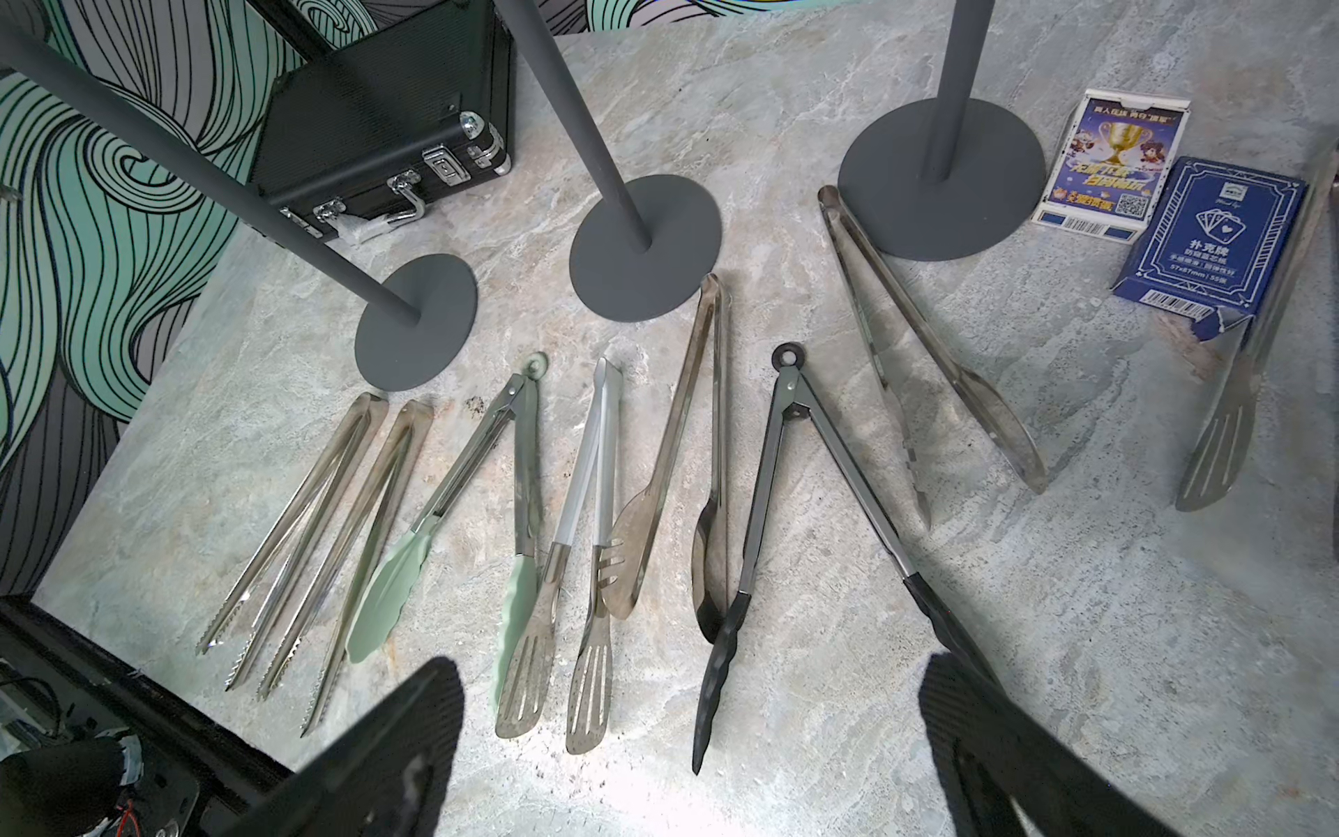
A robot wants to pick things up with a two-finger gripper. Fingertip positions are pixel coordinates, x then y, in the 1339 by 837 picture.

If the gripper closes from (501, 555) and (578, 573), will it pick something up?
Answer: Yes

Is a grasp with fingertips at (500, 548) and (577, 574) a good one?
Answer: Yes

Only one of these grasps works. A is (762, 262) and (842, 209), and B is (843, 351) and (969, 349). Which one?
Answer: B

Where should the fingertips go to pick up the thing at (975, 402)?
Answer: [[849, 368], [936, 312]]

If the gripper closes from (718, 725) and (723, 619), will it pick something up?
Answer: No

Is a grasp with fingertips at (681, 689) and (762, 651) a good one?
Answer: Yes

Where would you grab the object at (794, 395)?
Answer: [[732, 530], [778, 556]]

